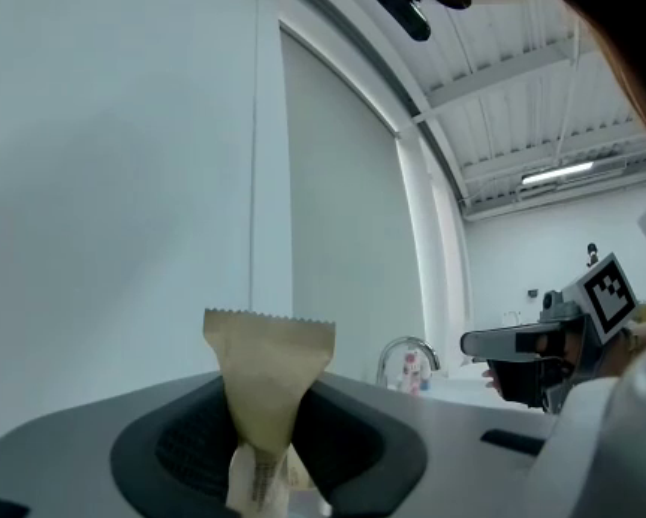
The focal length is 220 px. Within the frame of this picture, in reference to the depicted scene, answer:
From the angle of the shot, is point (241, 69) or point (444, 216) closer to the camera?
point (241, 69)

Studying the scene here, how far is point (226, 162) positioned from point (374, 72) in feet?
5.628

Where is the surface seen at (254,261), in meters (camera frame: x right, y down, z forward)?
(-0.117, 0.004, 0.378)

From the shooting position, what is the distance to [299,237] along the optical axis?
0.761m

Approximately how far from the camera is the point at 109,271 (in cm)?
19.7

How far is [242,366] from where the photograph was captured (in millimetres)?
85

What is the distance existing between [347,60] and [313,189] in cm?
115.3

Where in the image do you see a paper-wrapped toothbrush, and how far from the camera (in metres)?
(268, 382), 0.087 metres

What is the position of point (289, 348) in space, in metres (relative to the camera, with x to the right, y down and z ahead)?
(-0.013, 0.037, 0.090)

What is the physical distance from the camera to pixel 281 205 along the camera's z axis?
0.449m

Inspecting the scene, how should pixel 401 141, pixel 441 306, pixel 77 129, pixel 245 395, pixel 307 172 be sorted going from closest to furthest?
pixel 245 395
pixel 77 129
pixel 307 172
pixel 441 306
pixel 401 141

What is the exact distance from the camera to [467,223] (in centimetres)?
423.6

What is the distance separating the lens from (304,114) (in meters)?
0.926

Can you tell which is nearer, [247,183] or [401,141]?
[247,183]

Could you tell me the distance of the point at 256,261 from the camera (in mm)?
380

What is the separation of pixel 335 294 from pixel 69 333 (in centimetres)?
81.0

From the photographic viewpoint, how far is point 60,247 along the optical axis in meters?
0.151

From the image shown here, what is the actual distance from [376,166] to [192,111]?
4.479 ft
